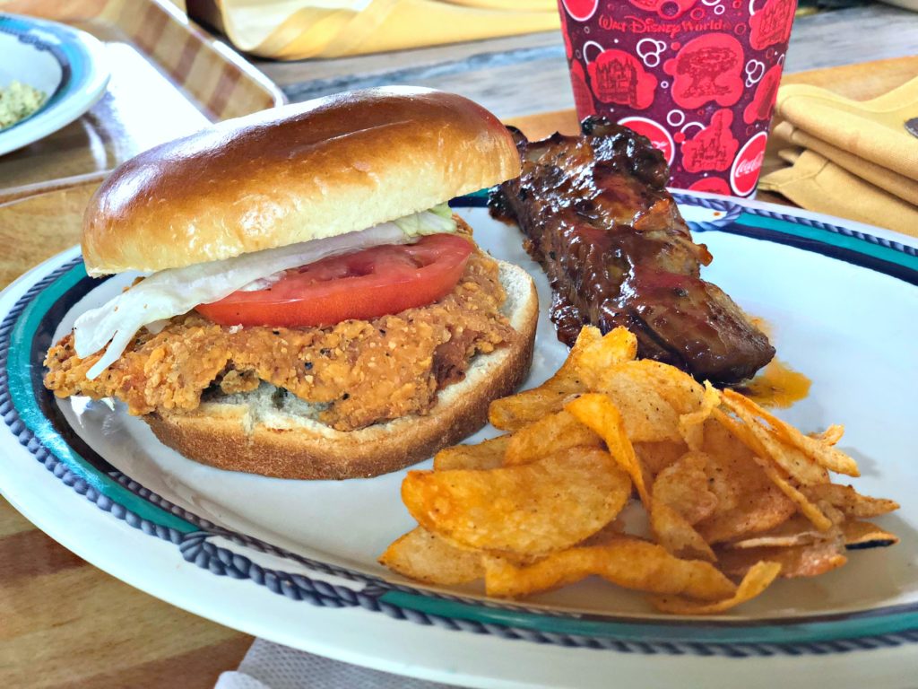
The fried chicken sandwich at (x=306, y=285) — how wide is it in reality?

5.1 in.

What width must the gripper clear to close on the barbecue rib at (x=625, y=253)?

2.0 in.

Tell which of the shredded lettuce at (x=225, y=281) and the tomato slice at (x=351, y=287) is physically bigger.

The shredded lettuce.

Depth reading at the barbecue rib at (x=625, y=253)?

16.0 in.

